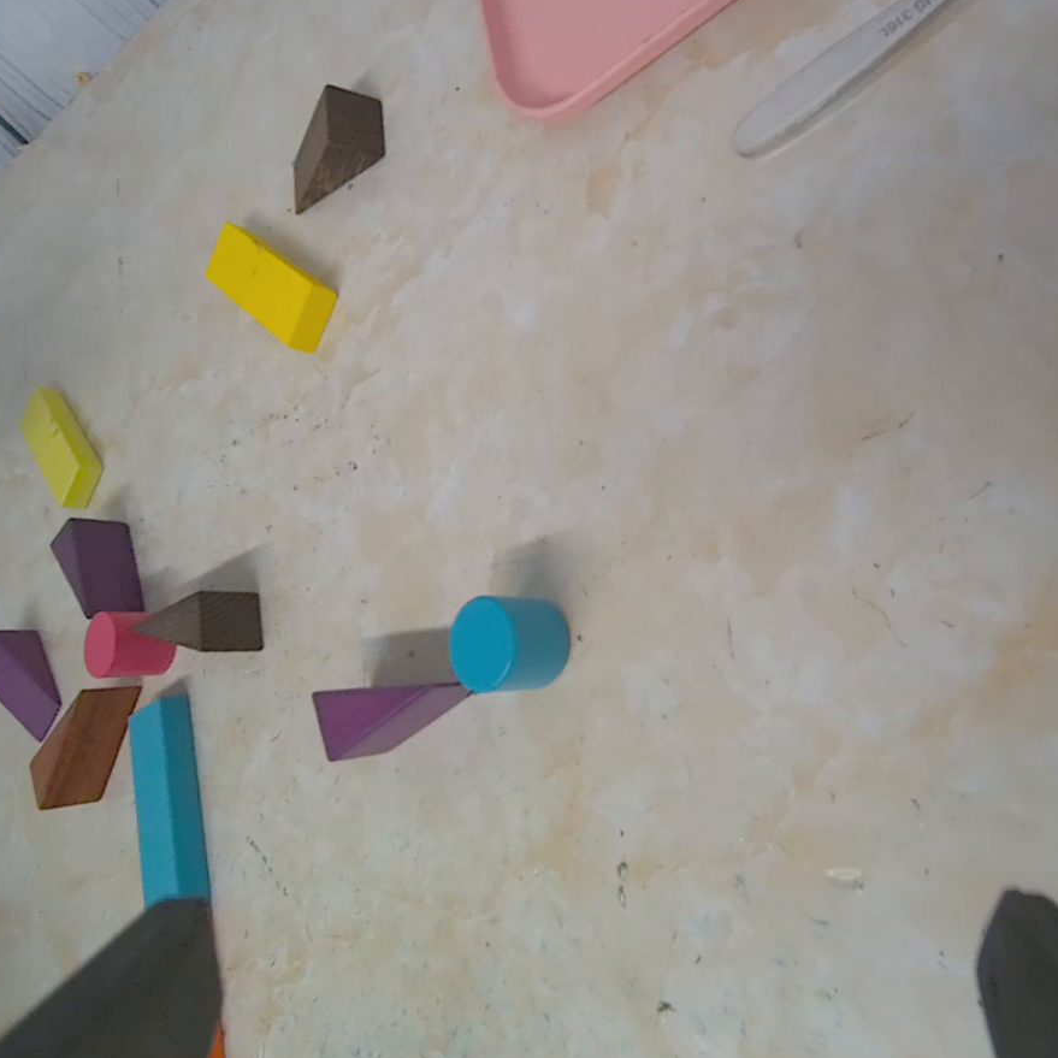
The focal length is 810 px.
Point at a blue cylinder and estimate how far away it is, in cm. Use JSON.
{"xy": [513, 637], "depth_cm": 25.4}
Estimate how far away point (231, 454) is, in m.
0.41
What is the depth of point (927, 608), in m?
0.21
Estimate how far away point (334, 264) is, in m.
0.38
